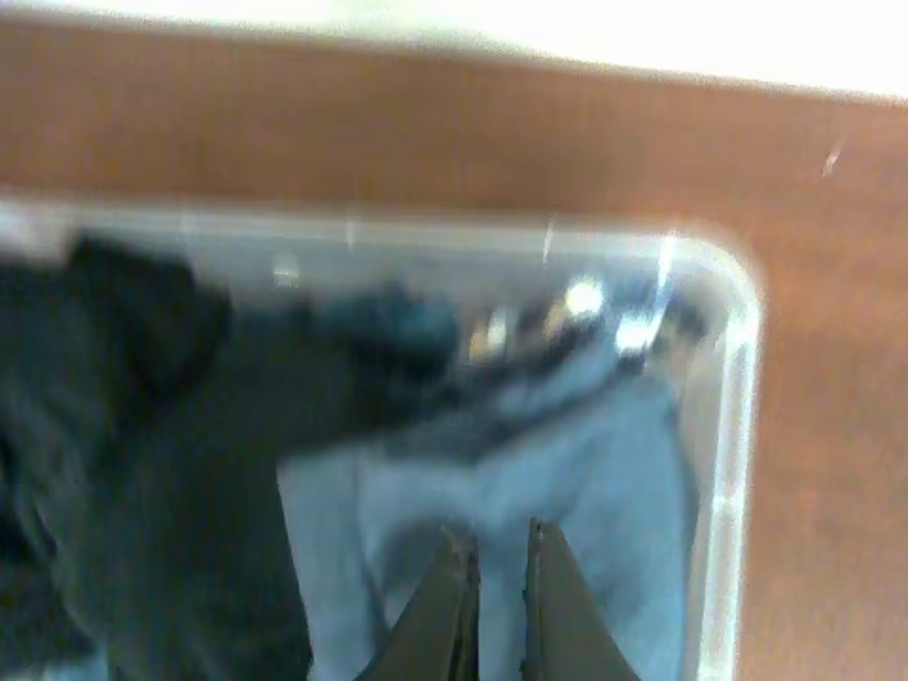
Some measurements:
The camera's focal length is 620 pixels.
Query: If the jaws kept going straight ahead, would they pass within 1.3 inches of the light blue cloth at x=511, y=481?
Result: No.
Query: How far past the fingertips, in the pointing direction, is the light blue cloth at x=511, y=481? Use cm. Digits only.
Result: 10
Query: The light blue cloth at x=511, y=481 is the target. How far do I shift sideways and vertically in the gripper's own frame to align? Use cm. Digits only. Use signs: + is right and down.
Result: (1, 6)
